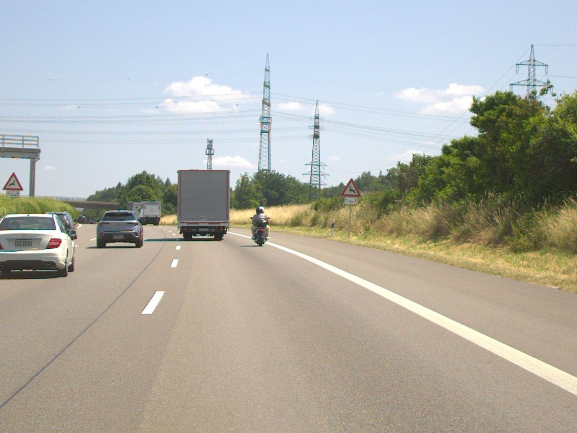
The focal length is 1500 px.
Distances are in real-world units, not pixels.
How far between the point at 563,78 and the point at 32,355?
4466cm

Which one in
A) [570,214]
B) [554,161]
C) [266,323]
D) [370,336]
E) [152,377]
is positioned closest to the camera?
[152,377]

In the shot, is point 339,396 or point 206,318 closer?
point 339,396

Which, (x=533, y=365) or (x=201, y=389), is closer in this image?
(x=201, y=389)

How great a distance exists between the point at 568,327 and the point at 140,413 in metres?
9.46

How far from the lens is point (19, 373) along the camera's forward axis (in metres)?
13.8

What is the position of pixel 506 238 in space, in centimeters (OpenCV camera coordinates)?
(748, 76, 5160)

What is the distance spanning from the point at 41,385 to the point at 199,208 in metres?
60.0

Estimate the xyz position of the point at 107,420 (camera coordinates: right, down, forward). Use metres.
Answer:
(-1.30, 1.45, 10.70)

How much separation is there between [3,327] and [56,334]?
54.1 inches

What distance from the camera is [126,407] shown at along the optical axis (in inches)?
450

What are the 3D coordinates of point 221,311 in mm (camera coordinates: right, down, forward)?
(-989, 1396, 22199)

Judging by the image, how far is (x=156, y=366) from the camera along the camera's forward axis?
567 inches

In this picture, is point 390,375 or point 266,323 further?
point 266,323

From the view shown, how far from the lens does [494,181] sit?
66.5m

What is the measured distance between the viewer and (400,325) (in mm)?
19587

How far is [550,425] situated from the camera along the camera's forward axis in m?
10.8

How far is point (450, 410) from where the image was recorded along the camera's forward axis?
11352 millimetres

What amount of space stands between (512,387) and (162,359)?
12.7 feet

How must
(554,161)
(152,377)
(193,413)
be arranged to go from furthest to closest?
(554,161)
(152,377)
(193,413)

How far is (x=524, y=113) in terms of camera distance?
61895mm

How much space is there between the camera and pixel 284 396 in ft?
39.6

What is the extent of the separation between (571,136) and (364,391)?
127ft
